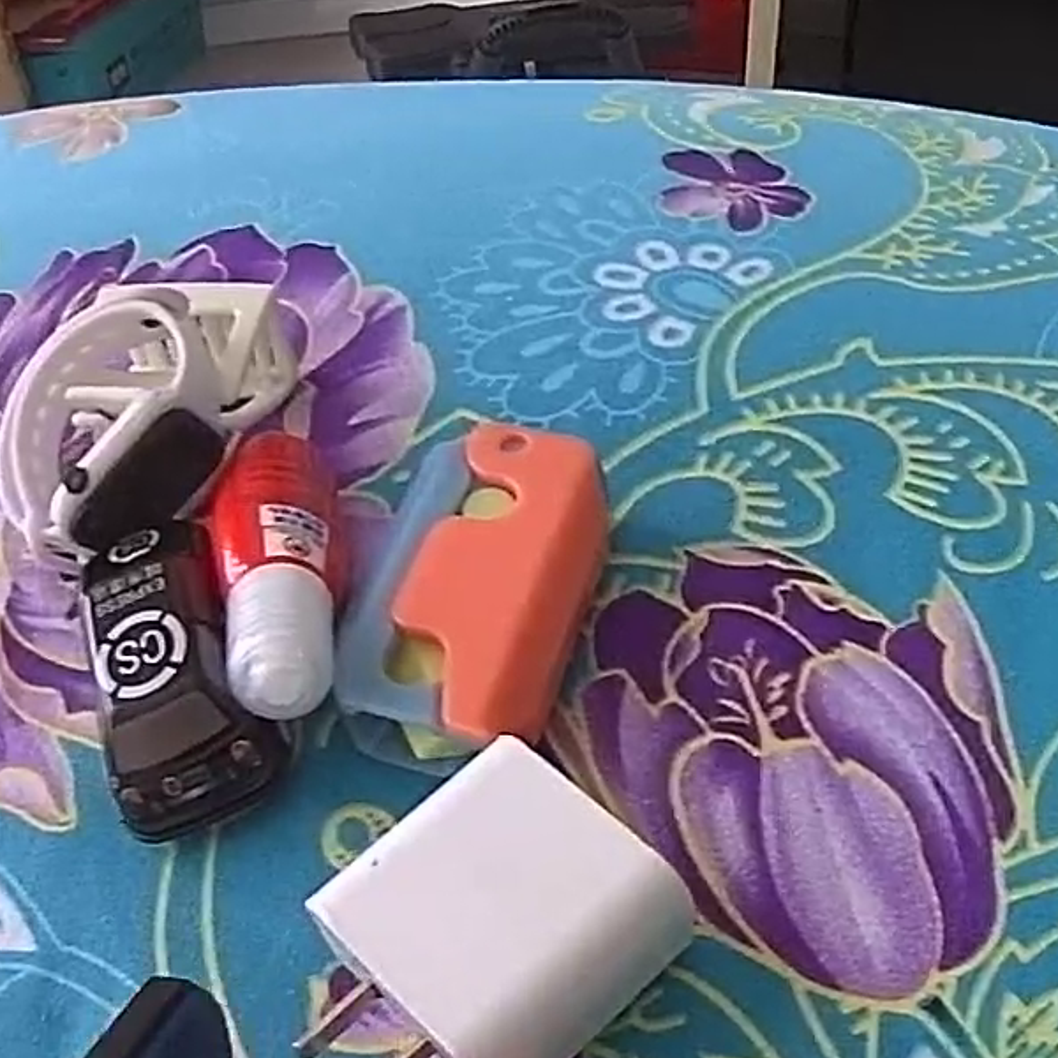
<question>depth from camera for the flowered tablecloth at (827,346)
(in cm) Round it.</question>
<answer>around 25 cm</answer>
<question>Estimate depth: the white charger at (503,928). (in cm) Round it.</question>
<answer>around 15 cm</answer>
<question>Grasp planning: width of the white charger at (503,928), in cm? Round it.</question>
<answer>around 4 cm</answer>
